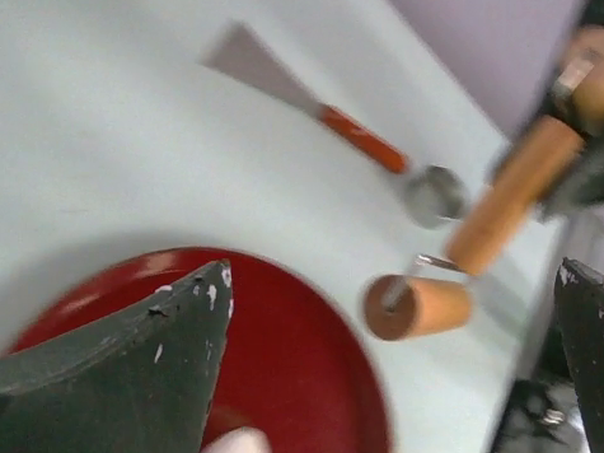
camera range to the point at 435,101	72.3 cm
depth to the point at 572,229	78.1 cm
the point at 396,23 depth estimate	74.3 cm
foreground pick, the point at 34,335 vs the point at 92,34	The point at 34,335
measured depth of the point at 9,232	41.0 cm
